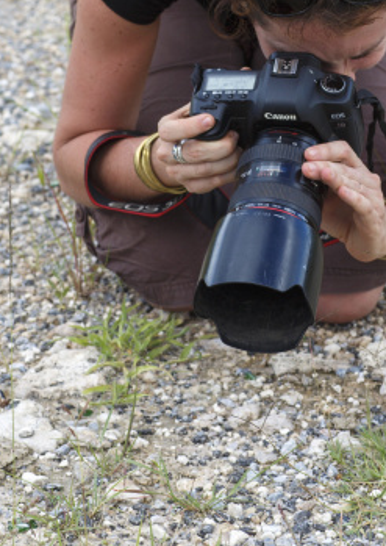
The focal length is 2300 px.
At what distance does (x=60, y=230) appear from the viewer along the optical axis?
5.29m

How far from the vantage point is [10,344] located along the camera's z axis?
463 centimetres

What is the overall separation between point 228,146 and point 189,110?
102mm

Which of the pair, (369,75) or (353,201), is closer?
(353,201)

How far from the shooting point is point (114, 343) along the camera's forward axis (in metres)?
4.53

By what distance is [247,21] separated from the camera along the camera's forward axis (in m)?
4.08

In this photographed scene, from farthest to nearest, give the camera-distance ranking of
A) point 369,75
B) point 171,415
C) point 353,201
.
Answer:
point 369,75 → point 171,415 → point 353,201

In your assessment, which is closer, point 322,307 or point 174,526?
point 174,526

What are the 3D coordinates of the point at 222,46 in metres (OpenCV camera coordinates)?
(0.06, -0.49, 4.92)

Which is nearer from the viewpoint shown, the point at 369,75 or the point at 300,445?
the point at 300,445

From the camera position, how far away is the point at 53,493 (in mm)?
3872

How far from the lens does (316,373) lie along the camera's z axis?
14.7ft

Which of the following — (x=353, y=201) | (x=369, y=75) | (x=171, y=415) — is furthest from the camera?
(x=369, y=75)

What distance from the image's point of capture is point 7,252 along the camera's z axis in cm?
517

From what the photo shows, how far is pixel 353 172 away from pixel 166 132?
318 mm

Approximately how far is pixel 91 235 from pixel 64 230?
1.00 ft

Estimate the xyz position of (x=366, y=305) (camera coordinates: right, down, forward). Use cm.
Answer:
(35, 7, 466)

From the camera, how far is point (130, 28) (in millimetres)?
4164

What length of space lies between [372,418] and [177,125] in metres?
0.87

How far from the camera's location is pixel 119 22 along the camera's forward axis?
413 cm

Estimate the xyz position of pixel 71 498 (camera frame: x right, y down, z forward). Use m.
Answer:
(-0.20, 0.37, 3.80)

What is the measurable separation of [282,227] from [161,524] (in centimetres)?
71

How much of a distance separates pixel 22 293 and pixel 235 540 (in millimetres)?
1336
